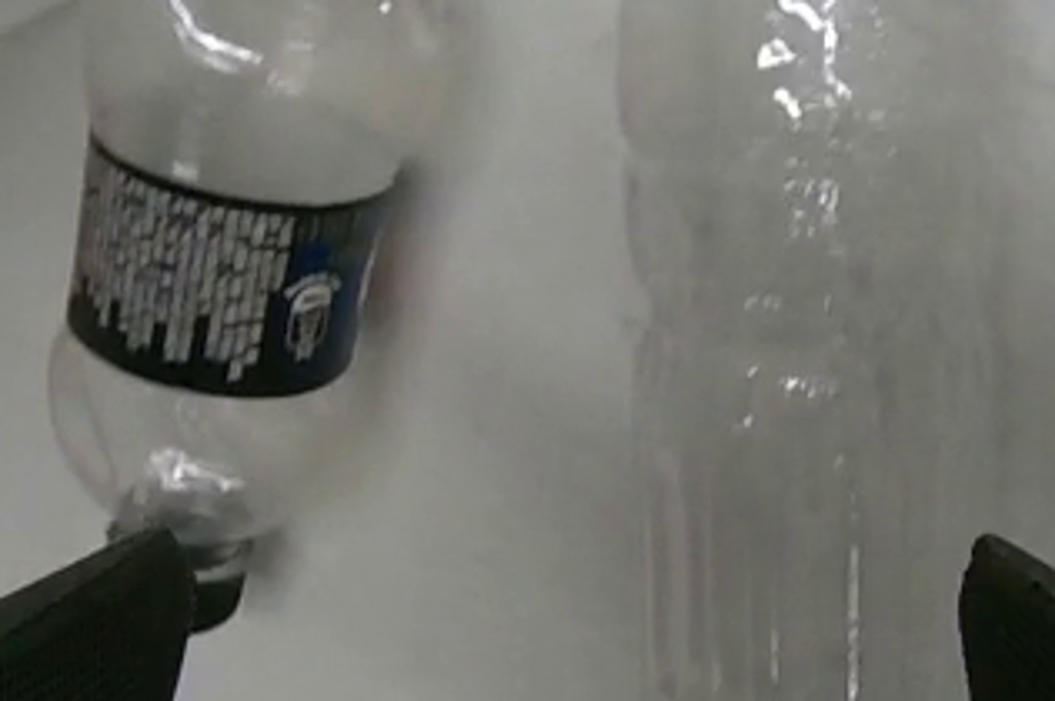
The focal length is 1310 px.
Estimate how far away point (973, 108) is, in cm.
23.5
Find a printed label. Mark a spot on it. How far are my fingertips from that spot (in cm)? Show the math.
Where the fingertips would meet: at (569, 563), depth: about 14.9 cm
Printed label: at (205, 295), depth: about 23.6 cm
Ahead = object depth - fingertip depth = 23.6 - 14.9 = 8.7 cm
Right of the fingertips: about -7.0 cm
Down from the fingertips: about -3.9 cm
Straight-line distance = sqrt(ahead^2 + right^2 + down^2) = sqrt(8.7^2 + (-7.0)^2 + (-3.9)^2) = 11.8 cm
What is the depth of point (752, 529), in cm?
27.3
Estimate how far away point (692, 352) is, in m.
0.266
